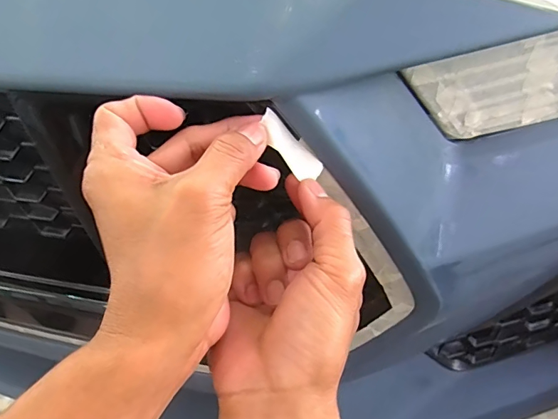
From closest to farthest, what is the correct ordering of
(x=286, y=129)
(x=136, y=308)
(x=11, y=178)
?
1. (x=136, y=308)
2. (x=286, y=129)
3. (x=11, y=178)

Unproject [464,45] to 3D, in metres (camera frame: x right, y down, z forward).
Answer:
(0.103, -0.091, 0.249)

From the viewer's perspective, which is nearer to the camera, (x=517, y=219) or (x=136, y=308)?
(x=136, y=308)

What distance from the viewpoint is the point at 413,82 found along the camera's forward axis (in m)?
0.29

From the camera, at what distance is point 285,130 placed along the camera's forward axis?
247 millimetres

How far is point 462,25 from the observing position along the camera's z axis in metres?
0.25

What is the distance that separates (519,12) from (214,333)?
24.5 centimetres

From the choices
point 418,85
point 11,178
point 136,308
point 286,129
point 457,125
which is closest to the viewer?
point 136,308

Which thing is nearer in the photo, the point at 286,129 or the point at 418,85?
the point at 286,129

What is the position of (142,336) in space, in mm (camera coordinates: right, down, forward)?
(-58, 54, 186)

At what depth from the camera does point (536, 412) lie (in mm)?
565

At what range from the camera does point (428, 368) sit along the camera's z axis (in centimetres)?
53.8

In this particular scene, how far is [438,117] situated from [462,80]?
0.096 ft

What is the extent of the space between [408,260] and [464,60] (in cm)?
13.8

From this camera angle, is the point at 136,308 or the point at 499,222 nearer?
the point at 136,308

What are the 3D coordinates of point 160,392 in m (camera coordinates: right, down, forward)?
(-0.053, 0.082, 0.197)

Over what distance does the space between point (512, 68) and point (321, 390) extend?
25.0cm

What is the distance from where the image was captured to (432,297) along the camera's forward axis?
13.22 inches

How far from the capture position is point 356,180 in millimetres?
270

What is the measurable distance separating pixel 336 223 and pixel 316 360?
0.227 ft

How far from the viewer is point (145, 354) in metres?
0.18

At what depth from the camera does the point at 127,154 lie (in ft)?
0.69

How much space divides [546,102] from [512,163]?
50mm
